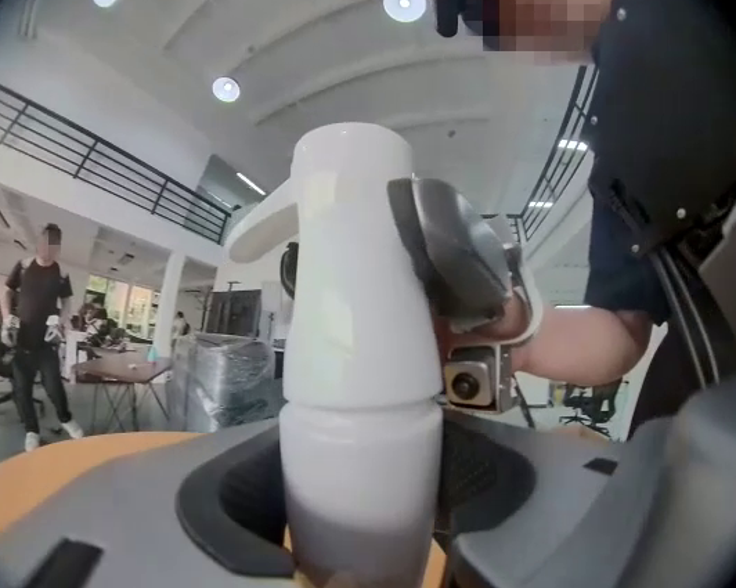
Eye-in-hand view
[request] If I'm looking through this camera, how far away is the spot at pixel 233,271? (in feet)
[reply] 15.0 feet
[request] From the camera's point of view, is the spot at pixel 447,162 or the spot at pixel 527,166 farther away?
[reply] The spot at pixel 447,162
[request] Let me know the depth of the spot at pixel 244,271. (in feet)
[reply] 14.6 feet
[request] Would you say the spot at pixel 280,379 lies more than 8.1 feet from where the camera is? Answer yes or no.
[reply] No
